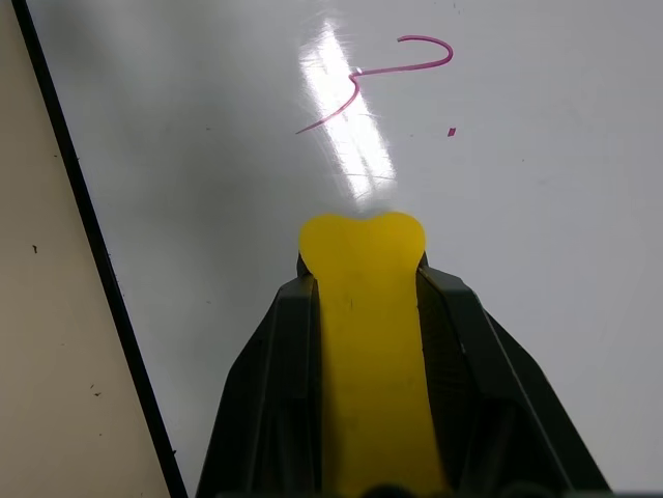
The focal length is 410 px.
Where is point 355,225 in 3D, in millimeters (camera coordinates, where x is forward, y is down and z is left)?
(99, -6, -7)

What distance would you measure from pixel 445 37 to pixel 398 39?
16 millimetres

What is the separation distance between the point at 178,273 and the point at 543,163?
0.121m

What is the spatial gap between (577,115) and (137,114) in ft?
0.483

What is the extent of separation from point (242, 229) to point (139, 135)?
0.049 meters

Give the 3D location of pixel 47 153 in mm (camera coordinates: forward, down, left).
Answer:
(142, -34, 99)

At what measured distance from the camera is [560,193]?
130 millimetres

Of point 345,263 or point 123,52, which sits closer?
point 345,263

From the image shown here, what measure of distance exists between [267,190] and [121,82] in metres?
0.064

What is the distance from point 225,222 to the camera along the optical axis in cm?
12.9

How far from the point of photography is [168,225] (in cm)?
12.9

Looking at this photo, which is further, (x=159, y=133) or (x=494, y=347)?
(x=159, y=133)

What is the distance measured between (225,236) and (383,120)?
6.4 cm

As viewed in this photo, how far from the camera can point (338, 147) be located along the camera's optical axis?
13.4cm

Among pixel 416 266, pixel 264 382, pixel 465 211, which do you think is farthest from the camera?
pixel 465 211

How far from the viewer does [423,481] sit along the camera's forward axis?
74 millimetres

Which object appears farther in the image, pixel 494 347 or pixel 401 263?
pixel 401 263

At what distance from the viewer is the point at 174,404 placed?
0.119 metres

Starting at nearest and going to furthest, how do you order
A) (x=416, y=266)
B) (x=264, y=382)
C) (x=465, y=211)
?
(x=264, y=382) < (x=416, y=266) < (x=465, y=211)

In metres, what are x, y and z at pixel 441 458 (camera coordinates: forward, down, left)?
(0.074, 0.038, -0.021)

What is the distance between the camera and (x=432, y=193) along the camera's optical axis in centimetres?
13.1

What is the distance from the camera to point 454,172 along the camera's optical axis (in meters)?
0.132

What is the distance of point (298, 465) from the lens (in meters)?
0.063
